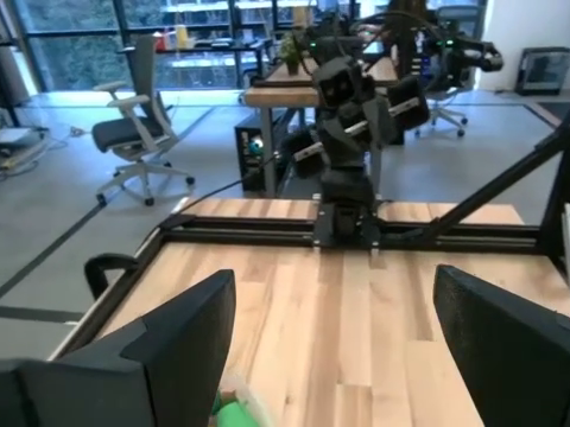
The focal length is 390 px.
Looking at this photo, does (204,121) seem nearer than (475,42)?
No

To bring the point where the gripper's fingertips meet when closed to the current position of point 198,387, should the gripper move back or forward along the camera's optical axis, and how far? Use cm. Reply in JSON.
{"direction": "back", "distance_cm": 3.0}

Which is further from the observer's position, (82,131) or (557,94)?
(557,94)

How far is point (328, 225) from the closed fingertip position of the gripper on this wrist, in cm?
65.4

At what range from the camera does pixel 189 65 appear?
4.902m

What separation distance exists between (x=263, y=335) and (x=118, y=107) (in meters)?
2.722

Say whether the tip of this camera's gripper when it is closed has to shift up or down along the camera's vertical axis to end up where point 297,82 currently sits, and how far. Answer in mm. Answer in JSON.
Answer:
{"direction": "up", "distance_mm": 727}

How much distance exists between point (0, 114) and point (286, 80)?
4012 mm

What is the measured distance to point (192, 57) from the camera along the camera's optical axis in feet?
15.883

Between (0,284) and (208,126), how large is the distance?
278.1 cm

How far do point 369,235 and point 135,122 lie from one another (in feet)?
8.313

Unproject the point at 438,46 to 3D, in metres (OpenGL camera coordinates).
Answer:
(0.791, 0.858, -1.954)

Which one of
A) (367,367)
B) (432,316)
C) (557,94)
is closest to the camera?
(367,367)

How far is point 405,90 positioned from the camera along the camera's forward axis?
48.1 centimetres

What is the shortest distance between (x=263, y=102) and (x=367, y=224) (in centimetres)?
142.8

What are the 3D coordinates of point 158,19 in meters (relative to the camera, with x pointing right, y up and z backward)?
(-1.524, 2.341, -4.685)

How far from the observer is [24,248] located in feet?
8.142

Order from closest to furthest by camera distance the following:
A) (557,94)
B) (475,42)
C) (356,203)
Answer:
(356,203) < (475,42) < (557,94)

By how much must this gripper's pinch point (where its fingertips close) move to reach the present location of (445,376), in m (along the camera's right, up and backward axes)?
(0.191, -0.188, -0.370)

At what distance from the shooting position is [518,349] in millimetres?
69

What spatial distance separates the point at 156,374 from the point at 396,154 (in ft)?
11.782

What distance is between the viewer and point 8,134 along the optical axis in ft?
13.848

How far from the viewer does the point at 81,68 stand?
200.74 inches

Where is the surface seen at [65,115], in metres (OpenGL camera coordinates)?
(-2.832, 1.266, -5.044)

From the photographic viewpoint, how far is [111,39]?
4876 mm

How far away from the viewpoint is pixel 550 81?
4908 mm

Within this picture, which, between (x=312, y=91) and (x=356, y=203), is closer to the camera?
(x=356, y=203)
